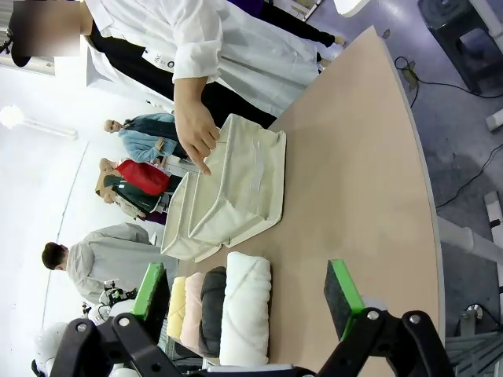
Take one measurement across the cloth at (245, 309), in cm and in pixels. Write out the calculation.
Actual size ≈ 8.0 cm
Endpoints: (223, 308), (268, 311)
Size in pixels = √((268 - 223)² + (311 - 308)²) = 45 px
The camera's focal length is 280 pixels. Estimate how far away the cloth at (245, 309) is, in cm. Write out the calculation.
Depth = focal length × actual size / size in pixels = 280 × 8.0 / 45 = 49.8 cm
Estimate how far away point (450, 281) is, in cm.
86.5
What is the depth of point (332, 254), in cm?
39.3
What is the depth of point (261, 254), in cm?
59.2
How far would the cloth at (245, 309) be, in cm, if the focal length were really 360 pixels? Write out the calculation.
Depth = focal length × actual size / size in pixels = 360 × 8.0 / 45 = 64.0 cm
